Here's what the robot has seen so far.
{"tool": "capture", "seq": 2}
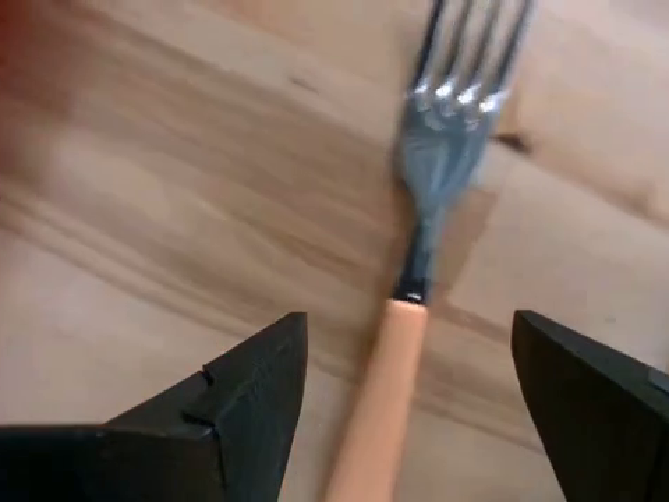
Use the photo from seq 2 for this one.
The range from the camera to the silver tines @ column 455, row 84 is 4.4 inches.
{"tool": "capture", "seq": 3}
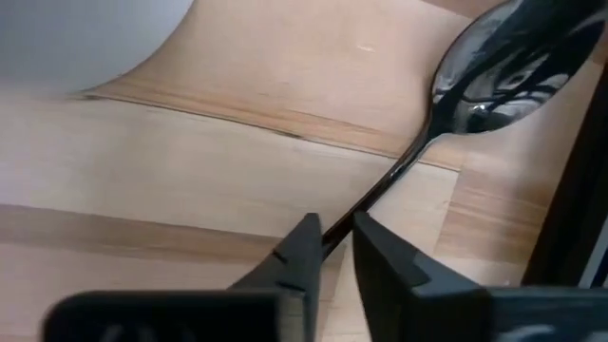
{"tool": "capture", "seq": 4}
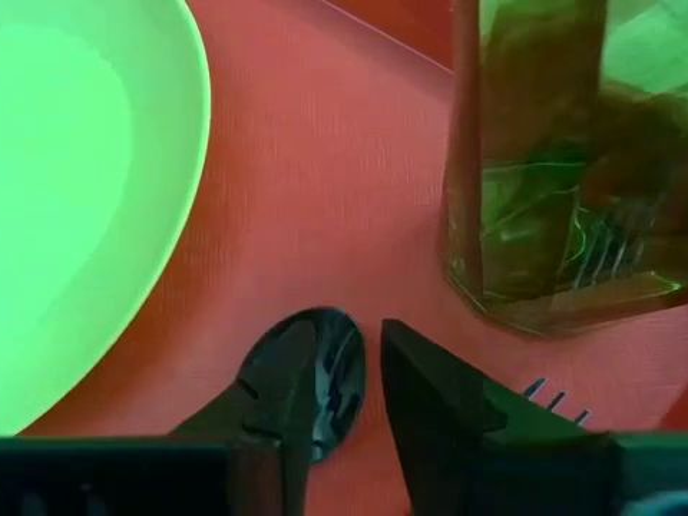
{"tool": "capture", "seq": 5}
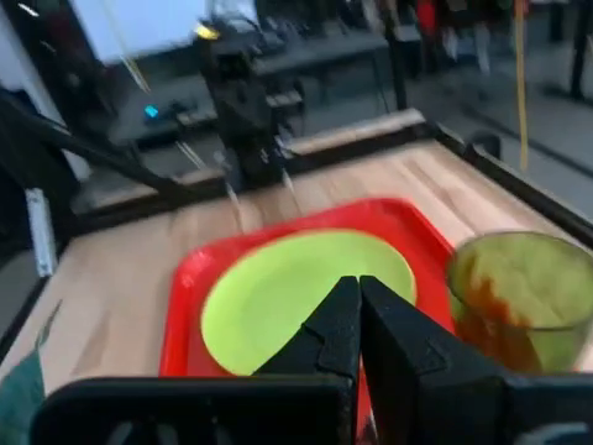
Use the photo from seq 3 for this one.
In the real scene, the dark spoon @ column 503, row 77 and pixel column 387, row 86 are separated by 1.2 inches, point to point.
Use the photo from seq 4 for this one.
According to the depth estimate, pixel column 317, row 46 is 7.6 inches from the camera.
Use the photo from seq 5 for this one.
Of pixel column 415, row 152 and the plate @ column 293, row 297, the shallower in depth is the plate @ column 293, row 297.
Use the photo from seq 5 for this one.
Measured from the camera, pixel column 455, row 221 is 22.0 inches away.
